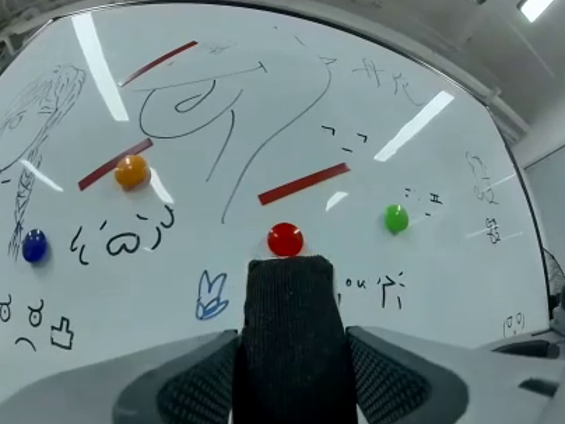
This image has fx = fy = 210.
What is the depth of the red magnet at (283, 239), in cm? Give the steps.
Actual size ≈ 2.9 cm
Edges: (267, 239), (302, 239)
Apparent size = 302 − 267 = 35 px
Depth = focal length × actual size / apparent size = 210 × 2.9 / 35 = 17.4 cm
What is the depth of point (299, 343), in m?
0.099
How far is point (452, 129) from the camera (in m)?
0.321
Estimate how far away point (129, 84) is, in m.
0.185
